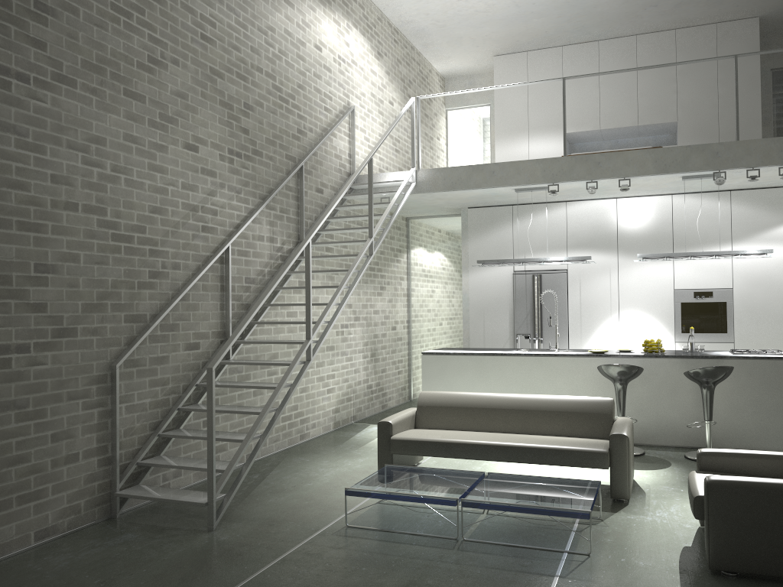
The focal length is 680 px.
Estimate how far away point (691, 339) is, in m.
7.665
